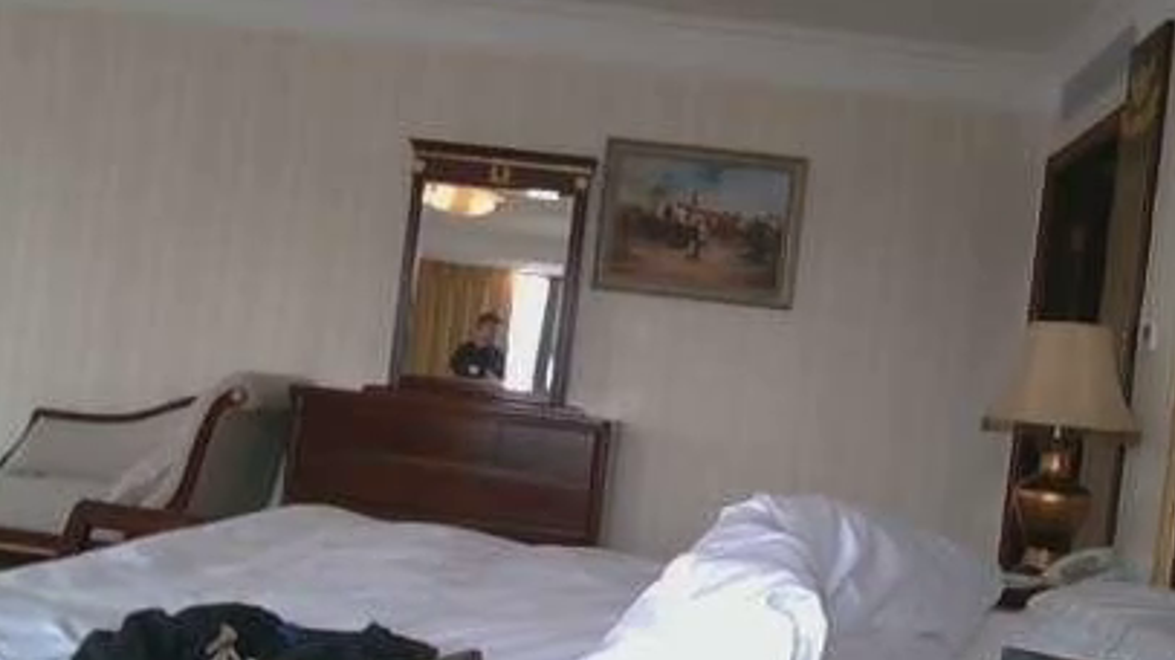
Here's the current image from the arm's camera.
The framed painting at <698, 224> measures 76 cm across.
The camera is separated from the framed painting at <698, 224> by 443 cm.
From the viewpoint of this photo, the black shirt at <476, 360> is 444 cm away.
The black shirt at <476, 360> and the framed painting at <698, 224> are 101 cm apart.
